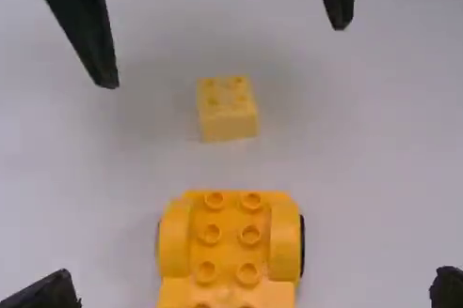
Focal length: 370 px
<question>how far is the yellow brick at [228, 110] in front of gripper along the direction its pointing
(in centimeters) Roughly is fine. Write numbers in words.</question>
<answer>Twelve centimetres.</answer>
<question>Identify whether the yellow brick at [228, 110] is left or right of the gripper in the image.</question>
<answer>Left.</answer>
